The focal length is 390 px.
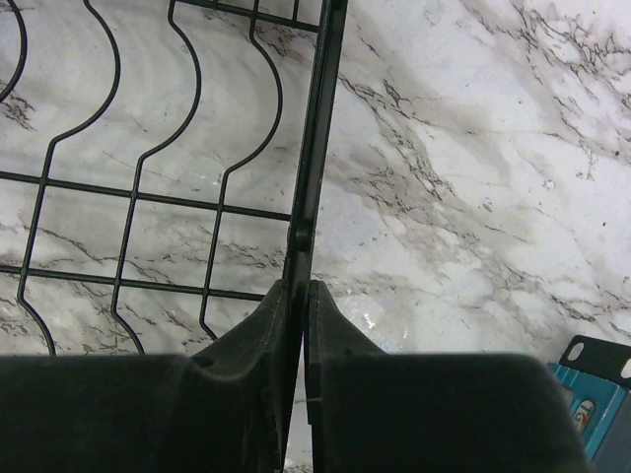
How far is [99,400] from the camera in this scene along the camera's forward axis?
32mm

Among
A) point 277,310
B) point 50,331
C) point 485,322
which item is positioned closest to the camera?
point 277,310

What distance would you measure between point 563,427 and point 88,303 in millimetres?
195

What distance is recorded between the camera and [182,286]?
0.184 meters

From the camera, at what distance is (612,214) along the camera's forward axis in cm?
22.5

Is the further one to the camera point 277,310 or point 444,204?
point 444,204

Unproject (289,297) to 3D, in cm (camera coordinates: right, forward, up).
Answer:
(-1.0, 13.7, -2.0)

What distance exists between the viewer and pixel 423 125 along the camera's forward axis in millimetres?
210

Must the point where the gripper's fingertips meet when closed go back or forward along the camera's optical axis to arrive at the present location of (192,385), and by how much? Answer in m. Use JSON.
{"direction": "back", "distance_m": 0.108}

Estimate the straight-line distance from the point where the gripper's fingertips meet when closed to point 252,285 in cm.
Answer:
4.9

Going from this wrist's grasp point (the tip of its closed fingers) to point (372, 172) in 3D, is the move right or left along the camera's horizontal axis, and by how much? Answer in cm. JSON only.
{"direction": "right", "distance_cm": 3.4}

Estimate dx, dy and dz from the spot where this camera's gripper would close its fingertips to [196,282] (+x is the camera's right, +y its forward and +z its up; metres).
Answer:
(-0.053, 0.037, -0.001)

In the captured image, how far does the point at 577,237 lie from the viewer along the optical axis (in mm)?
220

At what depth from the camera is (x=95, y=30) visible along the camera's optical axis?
0.186 metres

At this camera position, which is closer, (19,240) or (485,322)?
(19,240)

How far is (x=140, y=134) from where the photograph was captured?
0.611ft

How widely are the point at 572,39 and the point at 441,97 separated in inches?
3.74

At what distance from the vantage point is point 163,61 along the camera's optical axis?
190mm

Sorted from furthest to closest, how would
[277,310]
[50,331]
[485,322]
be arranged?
[485,322] → [50,331] → [277,310]

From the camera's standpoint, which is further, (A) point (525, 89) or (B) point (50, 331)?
(A) point (525, 89)

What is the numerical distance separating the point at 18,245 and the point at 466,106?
23.7 cm

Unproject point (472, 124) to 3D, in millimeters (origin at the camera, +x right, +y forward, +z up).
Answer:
(86, 214, 64)

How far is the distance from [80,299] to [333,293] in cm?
11.9

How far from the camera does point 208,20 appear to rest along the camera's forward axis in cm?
19.5

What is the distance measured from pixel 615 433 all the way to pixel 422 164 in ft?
0.488

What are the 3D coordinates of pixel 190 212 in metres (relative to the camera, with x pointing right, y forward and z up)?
(-0.062, 0.187, 0.013)

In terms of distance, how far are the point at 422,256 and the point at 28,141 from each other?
200 mm
